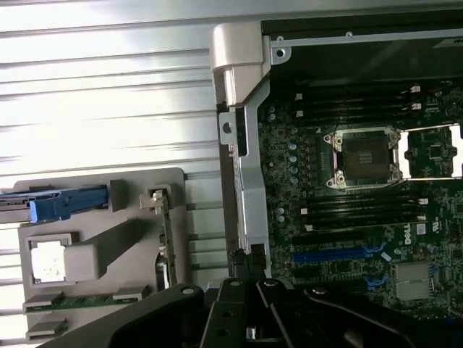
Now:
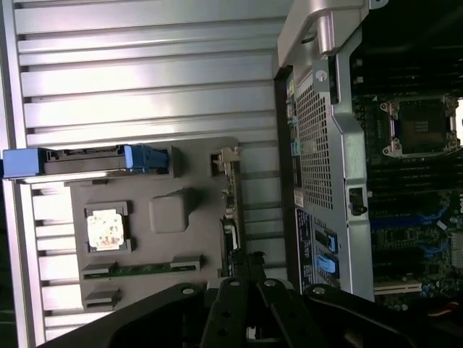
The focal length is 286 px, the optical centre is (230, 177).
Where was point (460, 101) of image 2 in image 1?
[402, 133]
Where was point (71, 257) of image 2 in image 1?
[18, 286]
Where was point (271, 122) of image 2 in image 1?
[218, 153]
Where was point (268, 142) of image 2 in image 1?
[216, 172]
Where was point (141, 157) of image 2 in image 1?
[50, 209]
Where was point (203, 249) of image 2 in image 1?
[149, 279]
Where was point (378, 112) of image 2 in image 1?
[322, 144]
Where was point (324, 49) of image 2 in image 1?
[229, 103]
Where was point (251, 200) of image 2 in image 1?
[197, 230]
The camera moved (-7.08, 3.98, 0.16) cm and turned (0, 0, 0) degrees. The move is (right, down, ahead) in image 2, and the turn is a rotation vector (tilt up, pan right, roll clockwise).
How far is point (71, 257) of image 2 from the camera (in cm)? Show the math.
Match in image 1: (18, 286)
Lens distortion: small
Without the rotation = (18, 286) rotated by (0, 0, 0) degrees = (18, 286)
Disparity in x = 18 - 71 = -53 px
Pixels from centre = 18 - 230 = -212 px
Depth = (focal length · move right - pixels from centre · move ahead) / disparity = (286 · (-7.08) - (-212) · 0.16) / (-53) = (-2024.88 - (-33.92)) / (-53) = -1990.96 / (-53) = 37.6 cm
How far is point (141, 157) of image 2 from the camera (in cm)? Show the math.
Match in image 1: (50, 209)
Lens distortion: small
Without the rotation = (50, 209) rotated by (0, 0, 0) degrees = (50, 209)
Disparity in x = 50 - 141 = -91 px
Pixels from centre = 50 - 230 = -180 px
Depth = (focal length · move right - pixels from centre · move ahead) / disparity = (286 · (-7.08) - (-180) · 0.16) / (-91) = (-2024.88 - (-28.8)) / (-91) = -1996.08 / (-91) = 21.9 cm
